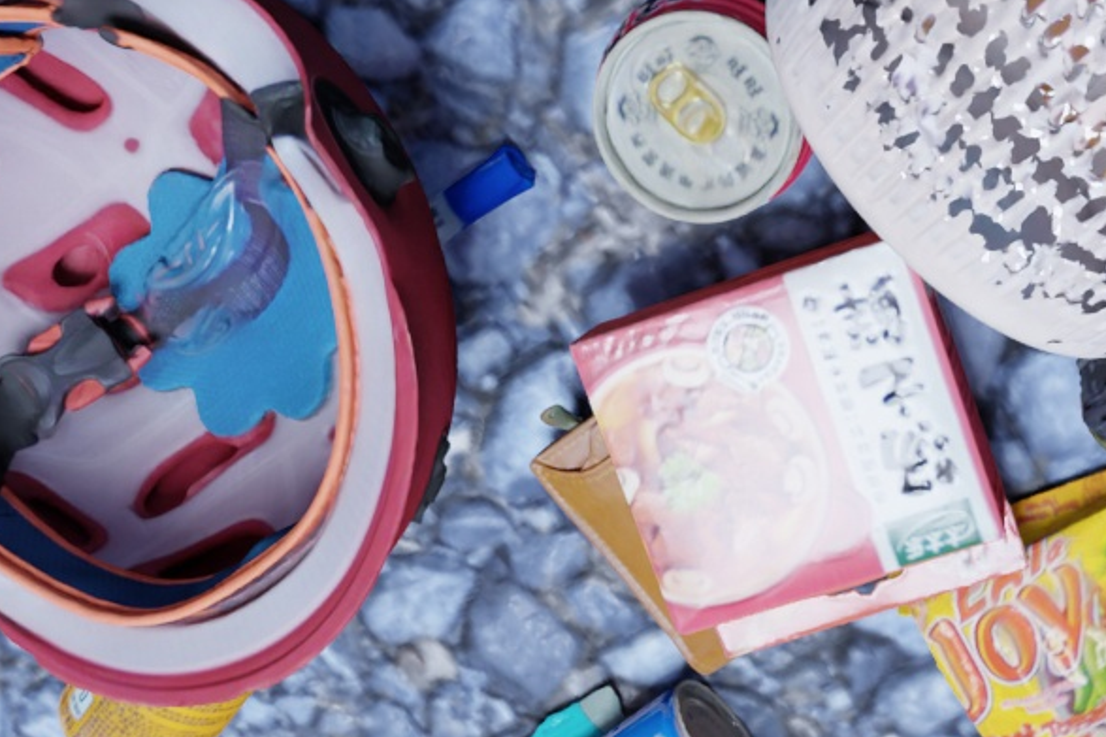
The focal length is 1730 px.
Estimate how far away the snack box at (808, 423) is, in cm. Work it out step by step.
Edges: (548, 490), (956, 351)
Actual size ≈ 14.0 cm
Size in pixels = sqrt((956 - 548)^2 + (490 - 351)^2) = 431 px
Distance = focal length * actual size / size in pixels = 1730 * 14.0 / 431 = 56.2 cm
